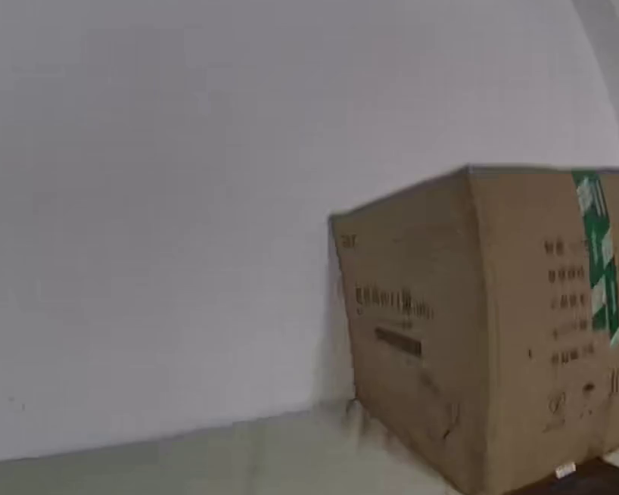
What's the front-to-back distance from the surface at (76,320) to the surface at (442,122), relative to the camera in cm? 32
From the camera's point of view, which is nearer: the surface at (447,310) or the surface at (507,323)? surface at (507,323)
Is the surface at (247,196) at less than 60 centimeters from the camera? no
